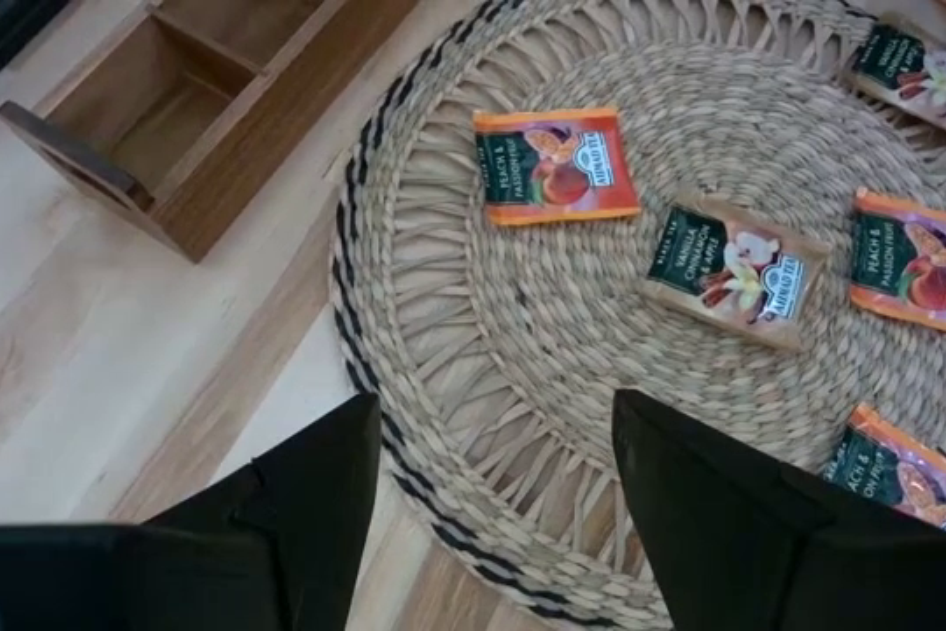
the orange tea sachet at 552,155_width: 3 inches
